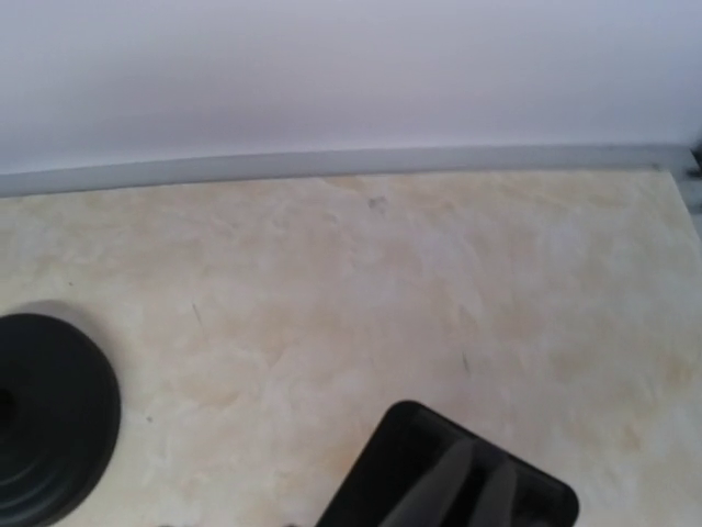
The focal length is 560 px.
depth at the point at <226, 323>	28 cm
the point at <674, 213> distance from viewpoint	32 cm
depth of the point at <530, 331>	28 cm
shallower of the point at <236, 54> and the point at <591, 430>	the point at <591, 430>
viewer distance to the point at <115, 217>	32 cm
